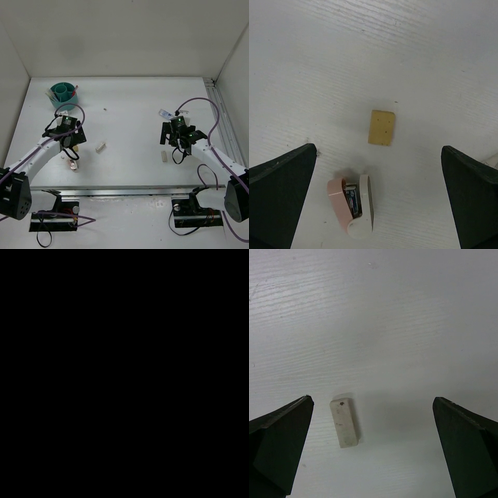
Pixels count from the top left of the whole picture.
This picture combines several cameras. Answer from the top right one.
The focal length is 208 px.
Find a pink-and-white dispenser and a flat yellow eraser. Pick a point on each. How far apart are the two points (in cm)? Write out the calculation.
Pink-and-white dispenser: at (352, 205), depth ≈ 20.7 cm
Flat yellow eraser: at (381, 127), depth ≈ 20.1 cm
Offset in the image plane ≈ 8.3 cm
Depth offset = 20.7 - 20.1 = 0.6 cm
Distance = √(offset in the image plane² + depth offset²) = √(8.3² + 0.6²) = 8.3 cm
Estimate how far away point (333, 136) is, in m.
0.213
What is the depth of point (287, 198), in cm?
10.8
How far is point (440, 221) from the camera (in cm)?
24.0
